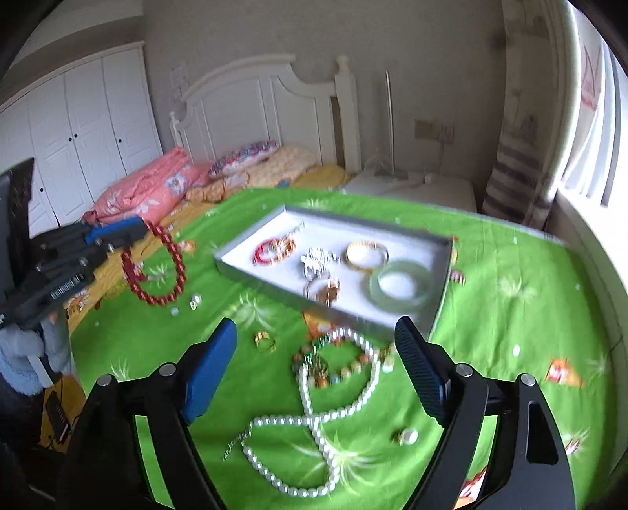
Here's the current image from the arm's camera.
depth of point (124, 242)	16.1 cm.
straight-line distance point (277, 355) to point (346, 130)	106.4 cm.
